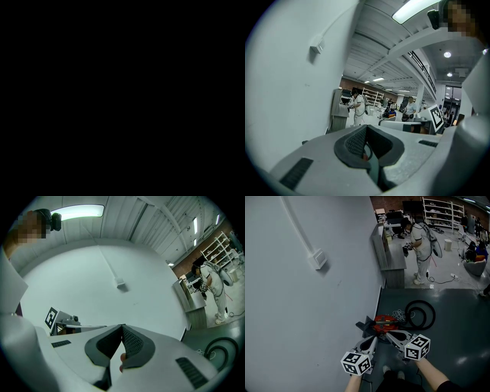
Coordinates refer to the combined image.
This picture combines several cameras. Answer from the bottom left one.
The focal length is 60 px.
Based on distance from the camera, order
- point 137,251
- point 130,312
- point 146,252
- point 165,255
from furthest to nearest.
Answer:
point 165,255 → point 146,252 → point 137,251 → point 130,312

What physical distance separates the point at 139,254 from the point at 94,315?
4.257 ft

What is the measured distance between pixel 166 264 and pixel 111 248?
1579 millimetres

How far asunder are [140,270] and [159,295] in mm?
447

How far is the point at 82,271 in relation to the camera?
505mm

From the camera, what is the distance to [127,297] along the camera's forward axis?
0.560 meters

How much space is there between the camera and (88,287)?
473mm

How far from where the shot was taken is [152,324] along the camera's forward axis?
0.538 m

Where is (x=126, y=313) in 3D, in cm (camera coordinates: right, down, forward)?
(3.4, 16.3, 50.1)

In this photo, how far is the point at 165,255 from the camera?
2.422 meters

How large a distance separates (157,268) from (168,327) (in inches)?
42.94

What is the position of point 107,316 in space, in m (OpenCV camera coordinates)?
(-0.119, 0.174, 0.440)

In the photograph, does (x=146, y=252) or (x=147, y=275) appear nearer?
(x=147, y=275)

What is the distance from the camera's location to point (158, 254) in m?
1.549

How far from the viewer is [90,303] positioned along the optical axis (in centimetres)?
43.3

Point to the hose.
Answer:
(219, 350)

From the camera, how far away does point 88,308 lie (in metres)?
0.412

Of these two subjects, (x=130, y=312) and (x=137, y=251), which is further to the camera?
(x=137, y=251)
